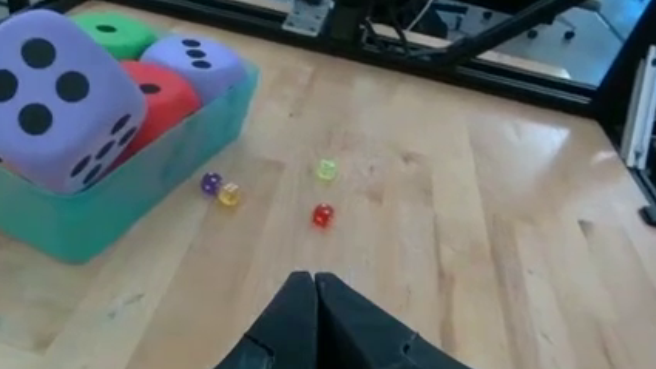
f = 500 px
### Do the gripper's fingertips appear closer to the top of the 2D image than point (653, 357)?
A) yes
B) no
A) yes

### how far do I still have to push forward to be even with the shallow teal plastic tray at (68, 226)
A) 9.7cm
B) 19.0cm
B) 19.0cm

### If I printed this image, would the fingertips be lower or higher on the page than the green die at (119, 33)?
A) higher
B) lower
B) lower

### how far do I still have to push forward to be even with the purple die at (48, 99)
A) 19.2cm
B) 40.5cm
A) 19.2cm

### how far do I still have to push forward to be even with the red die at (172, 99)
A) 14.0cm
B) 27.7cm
B) 27.7cm

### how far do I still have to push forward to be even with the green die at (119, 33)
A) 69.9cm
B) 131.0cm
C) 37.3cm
C) 37.3cm

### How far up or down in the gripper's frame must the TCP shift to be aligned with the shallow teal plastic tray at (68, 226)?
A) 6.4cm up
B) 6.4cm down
B) 6.4cm down

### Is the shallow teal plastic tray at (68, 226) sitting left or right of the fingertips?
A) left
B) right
A) left

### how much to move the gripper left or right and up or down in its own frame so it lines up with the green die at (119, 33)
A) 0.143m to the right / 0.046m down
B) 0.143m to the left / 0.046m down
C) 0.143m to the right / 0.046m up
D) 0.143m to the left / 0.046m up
D) 0.143m to the left / 0.046m up

